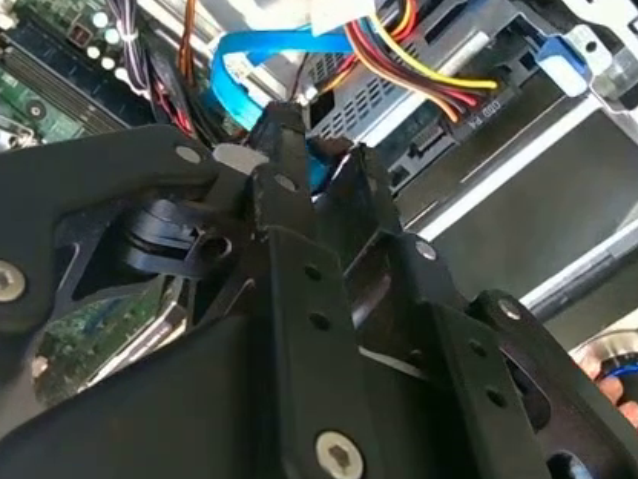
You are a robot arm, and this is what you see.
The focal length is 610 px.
The depth at the surface at (440, 403) is 3.4 inches.
Seen from the camera, the surface at (19, 28) lies further off than the surface at (514, 412) by about 8.0 inches.
The nearer to the camera, of the surface at (552, 86) and the surface at (532, 458), is the surface at (532, 458).
From the lens, the surface at (385, 82) is about 8.8 inches away.
The surface at (267, 403) lies at roughly 2.8 inches from the camera.
The vector from the surface at (19, 28) to the surface at (267, 403) has a length of 11.4 inches.
